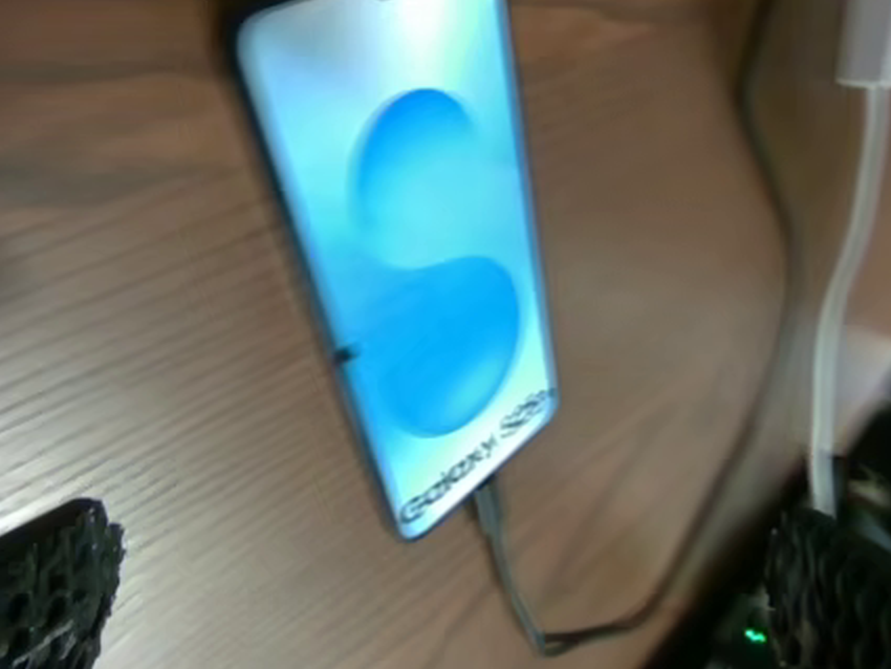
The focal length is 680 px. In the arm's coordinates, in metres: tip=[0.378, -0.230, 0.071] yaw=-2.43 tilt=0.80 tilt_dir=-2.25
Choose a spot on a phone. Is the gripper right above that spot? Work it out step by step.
Phone: at (372, 59)
Where the gripper would land: (183, 370)
Offset right in the picture: about 0.046 m
Offset up in the picture: about 0.065 m
Picture right, in the arm's axes = (cos(yaw), sin(yaw)) = (cos(-2.43), sin(-2.43)) = (-0.757, -0.653)
Picture up, in the arm's axes = (-sin(yaw), cos(yaw)) = (0.653, -0.757)
Move = offset right * picture right + offset up * picture up = 0.046 * (-0.757, -0.653) + 0.065 * (0.653, -0.757) = (0.008, -0.079) m
New position = tip + move = (0.378, -0.230) + (0.008, -0.079) = (0.386, -0.309) m
Length of the move = sqrt(0.008^2 + (-0.079)^2) = 0.079 m
Lined up (within 0.02 m)? 0.079 >= 0.02, so no
